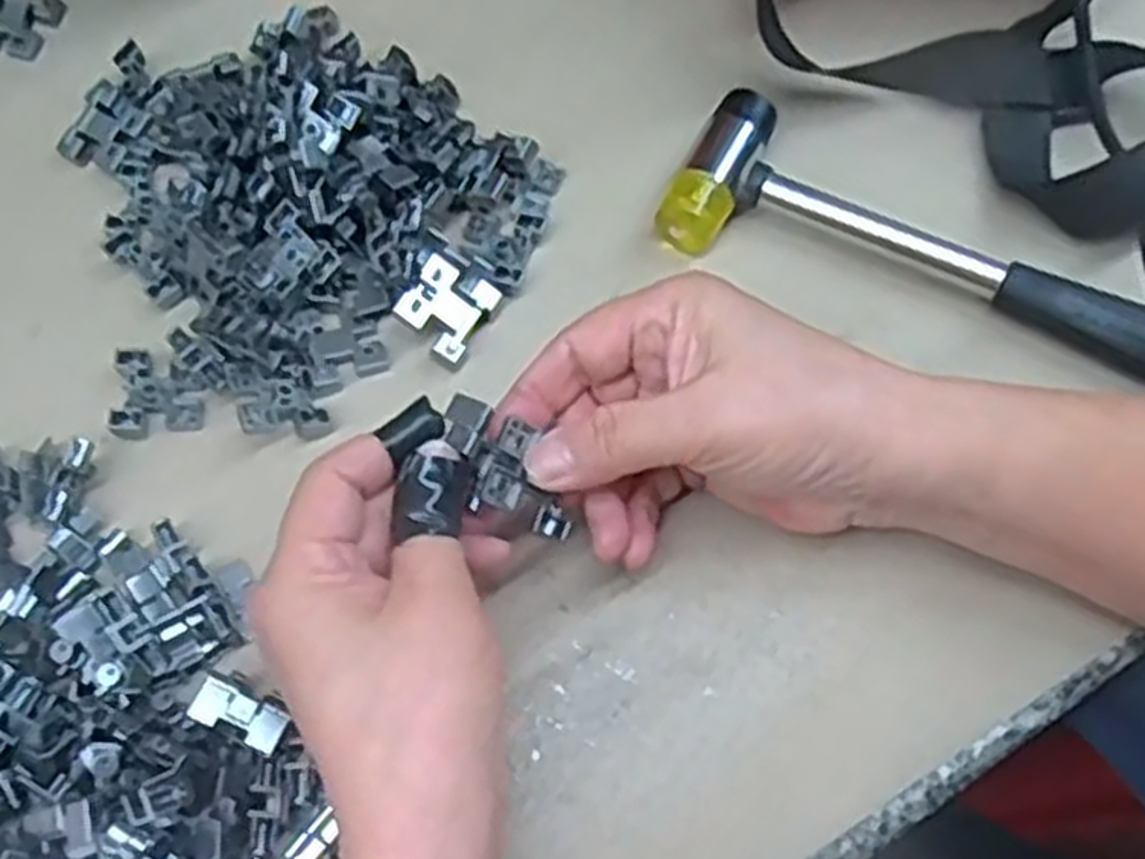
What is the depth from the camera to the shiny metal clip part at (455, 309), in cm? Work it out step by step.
Opposite edges: (487, 277), (433, 356)
Real span across the view ~ 3.4 cm
Span in the image = sqrt((487 - 433)**2 + (356 - 277)**2) = 96 px
Focal length ~ 1080 px
Depth = focal length * real span / span in the image = 1080 * 3.4 / 96 = 38.2 cm
